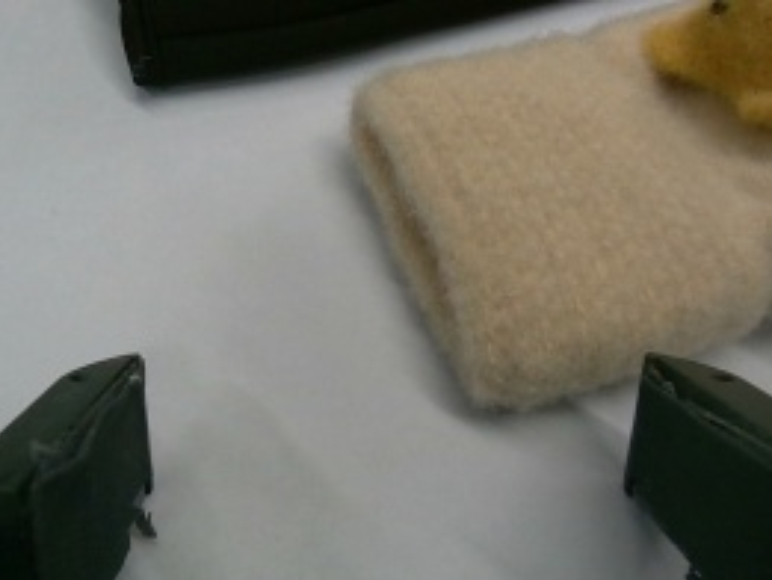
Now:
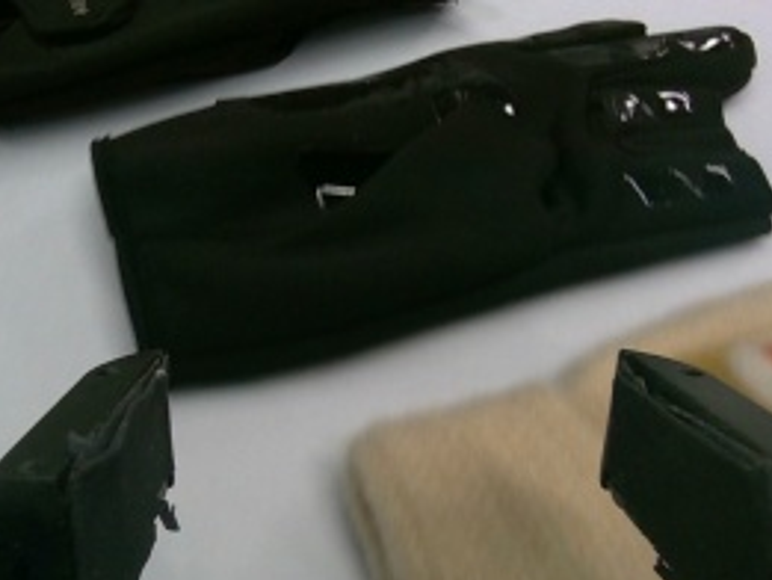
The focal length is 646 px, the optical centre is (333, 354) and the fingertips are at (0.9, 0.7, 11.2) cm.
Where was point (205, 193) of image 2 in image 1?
out of view
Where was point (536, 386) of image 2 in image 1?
[555, 37]
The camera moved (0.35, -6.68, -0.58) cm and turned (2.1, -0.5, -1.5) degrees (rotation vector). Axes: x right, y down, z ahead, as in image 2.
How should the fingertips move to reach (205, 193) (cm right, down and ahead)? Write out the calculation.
In image 1: out of view, so can't triangulate
Estimated depth ≈ 16.8 cm
Right of the camera = (x − centre x) × depth / focal length = (205 − 333) × 16.8 / 646 = -3.3 cm
Down from the camera = (y − centre y) × depth / focal length = (193 − 354) × 16.8 / 646 = -4.2 cm
Offset = (right, down, depth) − fingertips = (-3.3, -4.2, 16.8) − (0.9, 0.7, 11.2) = (-4.2, -4.9, 5.6) cm
Between the fingers? no
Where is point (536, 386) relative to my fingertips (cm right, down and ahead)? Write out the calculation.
In image 1: (555, 37)
Lens distortion: small
With the camera's turn undone = (555, 37) rotated by (-2.1, 0.5, 1.5) degrees = (565, 71)
Shift in y = 71 − 386 = -315 px
Pixels from centre = 71 − 354 = -283 px
Depth = (focal length × move down − pixels from centre × move ahead) / shift = (646 × (-6.68) − (-283) × (-0.58)) / (-315) = (-4315.28 − 164.14) / (-315) = -4479.42 / (-315) = 14.2 cm
Right of the camera = (x − centre x) × depth / focal length = (536 − 333) × 14.2 / 646 = 4.5 cm
Down from the camera = (y − centre y) × depth / focal length = (386 − 354) × 14.2 / 646 = 0.7 cm
Offset = (right, down, depth) − fingertips = (4.5, 0.7, 14.2) − (0.9, 0.7, 11.2) = (3.6, 0.0, 3.0) cm
Between the fingers? no
